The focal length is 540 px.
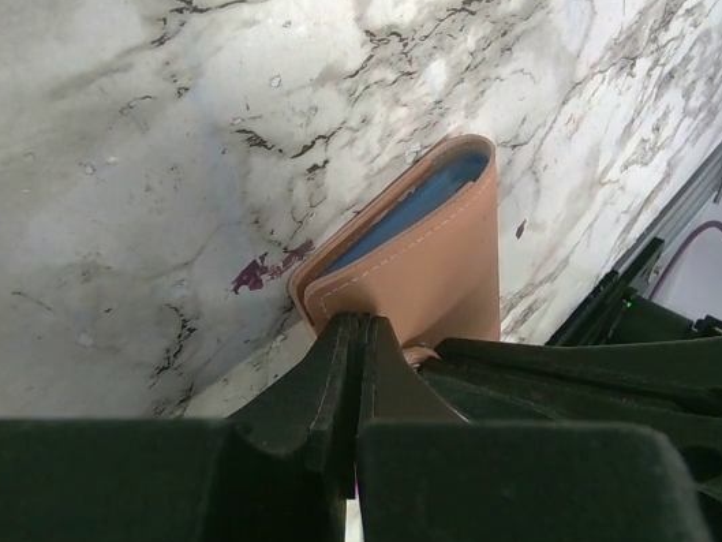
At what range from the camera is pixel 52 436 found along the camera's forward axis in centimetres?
3.5

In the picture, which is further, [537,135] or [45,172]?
[537,135]

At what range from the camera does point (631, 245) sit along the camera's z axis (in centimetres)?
44.0

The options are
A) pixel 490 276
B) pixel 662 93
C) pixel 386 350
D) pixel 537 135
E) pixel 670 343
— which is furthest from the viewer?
pixel 662 93

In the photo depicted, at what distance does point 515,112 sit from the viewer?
192 mm

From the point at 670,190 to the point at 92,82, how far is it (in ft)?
1.625

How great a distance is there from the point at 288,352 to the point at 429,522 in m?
0.131

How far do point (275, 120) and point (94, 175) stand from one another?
0.128ft

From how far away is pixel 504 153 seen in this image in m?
0.200

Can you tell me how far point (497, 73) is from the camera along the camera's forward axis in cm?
17.2

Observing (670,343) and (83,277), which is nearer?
(83,277)

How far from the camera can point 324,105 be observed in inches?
4.91

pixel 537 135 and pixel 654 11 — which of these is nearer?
pixel 537 135

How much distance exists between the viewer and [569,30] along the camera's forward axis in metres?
0.194

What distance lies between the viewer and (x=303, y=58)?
11.4 centimetres

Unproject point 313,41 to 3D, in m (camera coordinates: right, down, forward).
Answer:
(-0.010, -0.049, 0.114)

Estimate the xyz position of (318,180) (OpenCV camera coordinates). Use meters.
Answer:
(-0.010, -0.023, 0.135)

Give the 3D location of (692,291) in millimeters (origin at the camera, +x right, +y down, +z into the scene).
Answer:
(469, 29, 731)

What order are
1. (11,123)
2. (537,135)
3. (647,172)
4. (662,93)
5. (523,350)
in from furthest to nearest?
1. (647,172)
2. (662,93)
3. (537,135)
4. (523,350)
5. (11,123)

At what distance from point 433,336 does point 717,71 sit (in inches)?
14.88

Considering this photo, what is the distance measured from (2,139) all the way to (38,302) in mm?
30

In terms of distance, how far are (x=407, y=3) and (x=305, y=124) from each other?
0.040 m

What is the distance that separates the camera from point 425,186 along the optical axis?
162mm
